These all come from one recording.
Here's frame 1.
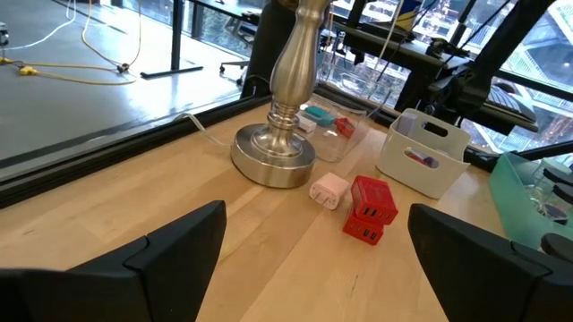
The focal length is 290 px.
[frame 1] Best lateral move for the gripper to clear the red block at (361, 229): left.
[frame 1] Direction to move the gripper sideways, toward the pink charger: right.
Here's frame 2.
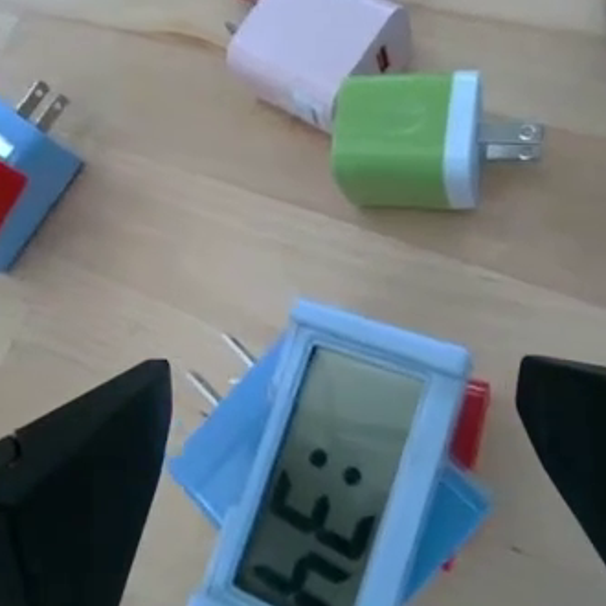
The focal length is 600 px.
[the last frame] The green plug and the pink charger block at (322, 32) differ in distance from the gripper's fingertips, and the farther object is the pink charger block.
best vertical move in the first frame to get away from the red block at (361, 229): up
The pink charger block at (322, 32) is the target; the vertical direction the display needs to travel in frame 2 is up.
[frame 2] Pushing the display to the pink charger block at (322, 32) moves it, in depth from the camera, farther
